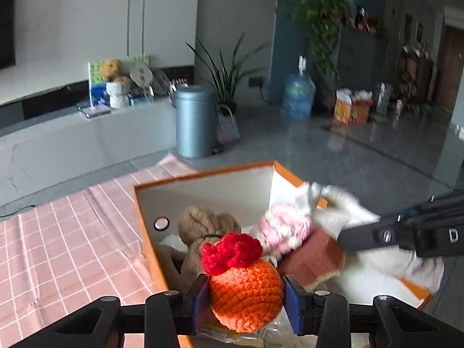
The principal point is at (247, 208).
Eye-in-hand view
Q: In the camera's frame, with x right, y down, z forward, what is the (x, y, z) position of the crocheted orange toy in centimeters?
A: [-0.1, 3.4, 11.6]
